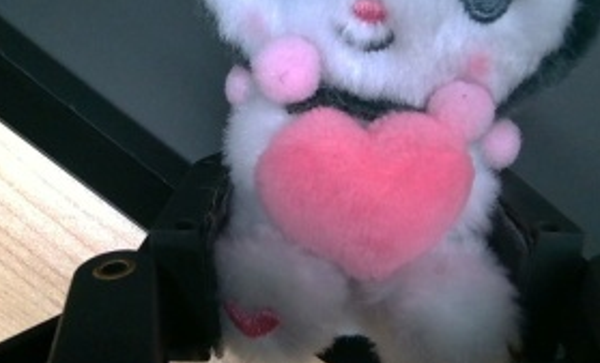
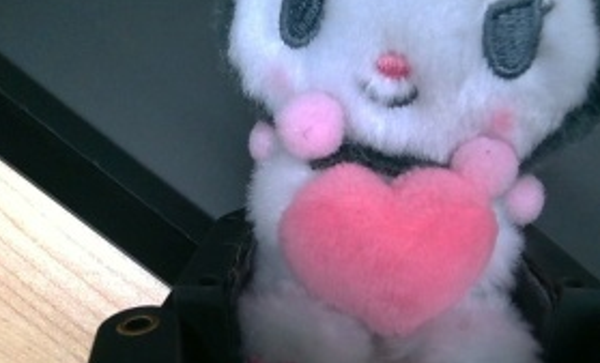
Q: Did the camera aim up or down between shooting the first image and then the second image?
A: up
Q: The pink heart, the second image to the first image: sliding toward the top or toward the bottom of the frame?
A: toward the top
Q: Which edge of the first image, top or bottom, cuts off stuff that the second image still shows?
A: top
